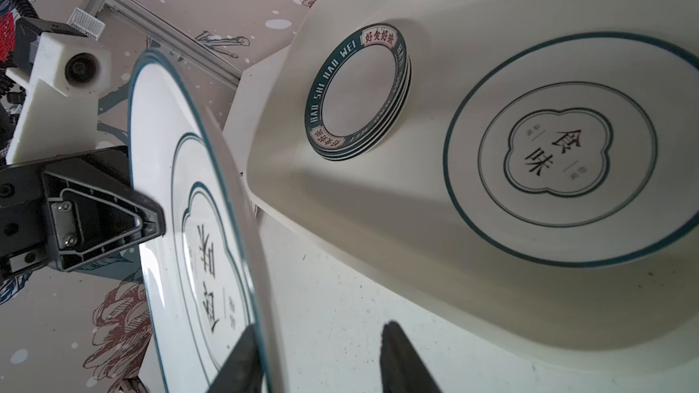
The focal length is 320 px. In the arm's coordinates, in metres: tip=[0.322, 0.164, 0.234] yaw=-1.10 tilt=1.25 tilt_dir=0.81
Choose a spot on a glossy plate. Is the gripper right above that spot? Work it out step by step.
Glossy plate: at (592, 143)
Where the gripper would land: (318, 337)
Error right in the picture ≈ 0.088 m
Error up in the picture ≈ 0.134 m
Picture right, in the arm's axes = (cos(yaw), sin(yaw)) = (cos(-1.10), sin(-1.10)) = (0.454, -0.891)
Picture up, in the arm's axes = (-sin(yaw), cos(yaw)) = (0.891, 0.454)
Move = error right × picture right + error up × picture up = 0.088 × (0.454, -0.891) + 0.134 × (0.891, 0.454) = (0.159, -0.018) m
New position = tip + move = (0.322, 0.164) + (0.159, -0.018) = (0.481, 0.146) m
Distance to move = √(0.159² + (-0.018)²) = 0.160 m
Lined up (within 0.02 m)? 0.160 ≥ 0.02, so no
